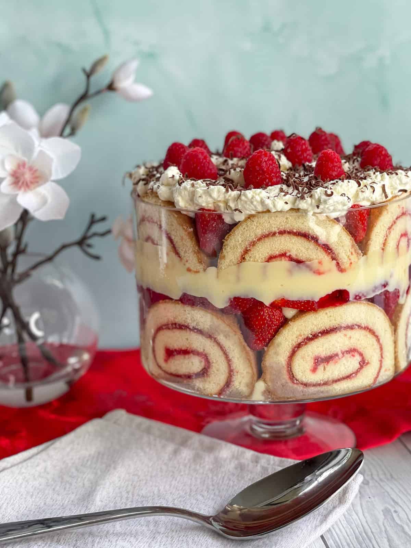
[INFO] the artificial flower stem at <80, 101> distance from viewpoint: 29.7 inches
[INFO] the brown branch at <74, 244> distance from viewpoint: 29.2 inches
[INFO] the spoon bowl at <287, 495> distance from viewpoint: 22.8 inches
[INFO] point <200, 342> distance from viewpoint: 23.7 inches
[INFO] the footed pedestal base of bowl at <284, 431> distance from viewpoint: 27.1 inches
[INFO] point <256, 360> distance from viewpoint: 23.3 inches
